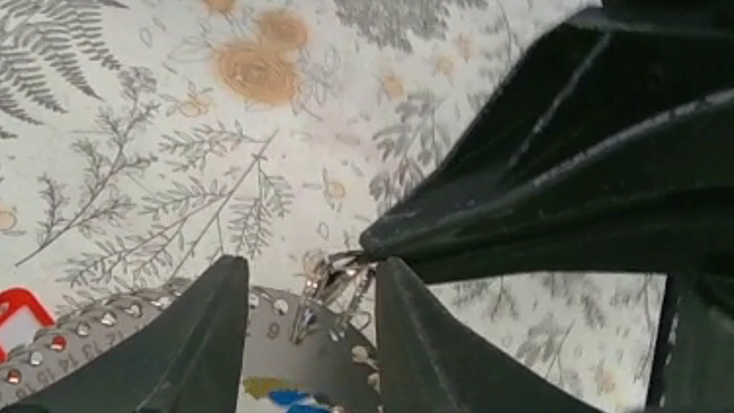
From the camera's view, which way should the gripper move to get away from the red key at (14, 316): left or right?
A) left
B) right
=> B
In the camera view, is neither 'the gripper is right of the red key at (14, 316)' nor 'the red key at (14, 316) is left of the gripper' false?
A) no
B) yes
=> B
